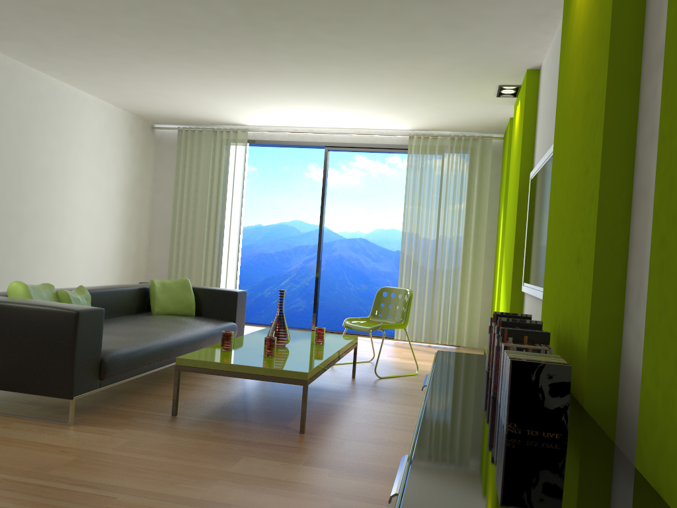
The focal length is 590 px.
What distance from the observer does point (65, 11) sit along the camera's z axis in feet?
13.9

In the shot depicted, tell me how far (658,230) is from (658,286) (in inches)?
5.0

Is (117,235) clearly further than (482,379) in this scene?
Yes

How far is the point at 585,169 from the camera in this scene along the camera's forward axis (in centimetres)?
215

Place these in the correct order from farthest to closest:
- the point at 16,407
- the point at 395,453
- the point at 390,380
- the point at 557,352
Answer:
the point at 390,380 → the point at 16,407 → the point at 395,453 → the point at 557,352

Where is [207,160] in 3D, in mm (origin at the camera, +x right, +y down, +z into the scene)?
(-1757, -1253, 7850)

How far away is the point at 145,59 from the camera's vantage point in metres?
5.22

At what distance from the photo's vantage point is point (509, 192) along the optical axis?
5675 mm

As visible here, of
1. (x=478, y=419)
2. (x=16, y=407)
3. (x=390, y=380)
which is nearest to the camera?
(x=478, y=419)

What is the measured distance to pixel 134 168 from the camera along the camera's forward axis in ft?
25.1

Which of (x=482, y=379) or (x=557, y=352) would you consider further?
(x=557, y=352)

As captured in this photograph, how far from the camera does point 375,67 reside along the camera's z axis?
4978 millimetres

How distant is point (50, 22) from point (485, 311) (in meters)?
5.45

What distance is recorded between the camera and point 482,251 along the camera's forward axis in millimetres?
7095

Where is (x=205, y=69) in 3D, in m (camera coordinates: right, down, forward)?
(-1.23, -1.70, 5.41)

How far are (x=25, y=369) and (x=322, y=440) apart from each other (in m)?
1.66

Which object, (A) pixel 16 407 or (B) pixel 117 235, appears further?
(B) pixel 117 235

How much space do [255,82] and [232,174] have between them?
7.45ft

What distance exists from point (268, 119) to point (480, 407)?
5997 millimetres

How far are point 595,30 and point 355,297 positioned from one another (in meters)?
11.8

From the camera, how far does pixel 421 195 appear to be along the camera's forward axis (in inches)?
287

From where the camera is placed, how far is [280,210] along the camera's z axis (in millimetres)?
13770

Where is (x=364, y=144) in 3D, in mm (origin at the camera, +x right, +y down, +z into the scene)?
(336, -1407, 7538)
